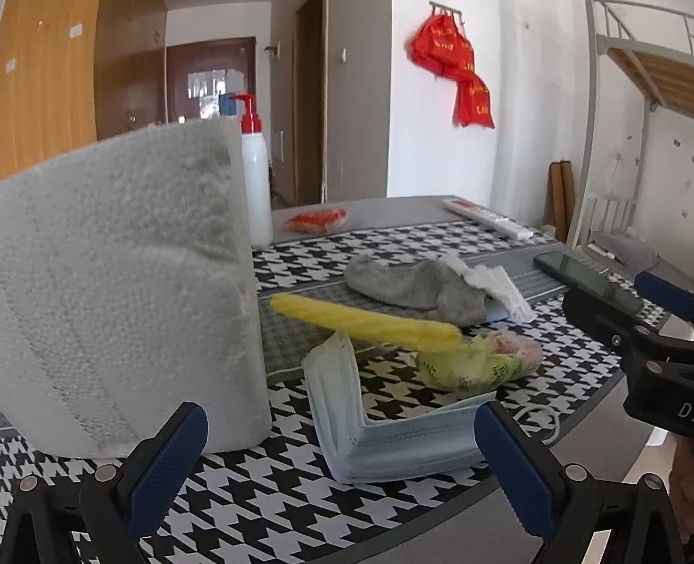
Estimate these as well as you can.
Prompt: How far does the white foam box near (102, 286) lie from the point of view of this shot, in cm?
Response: about 9.3 centimetres

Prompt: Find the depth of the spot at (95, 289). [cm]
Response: about 9.3 centimetres

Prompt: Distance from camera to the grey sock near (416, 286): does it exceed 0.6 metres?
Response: no

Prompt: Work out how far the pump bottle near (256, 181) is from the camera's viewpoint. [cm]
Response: about 36.5 centimetres

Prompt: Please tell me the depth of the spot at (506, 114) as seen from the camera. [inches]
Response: about 60.3 inches

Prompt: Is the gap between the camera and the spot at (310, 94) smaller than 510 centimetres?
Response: yes

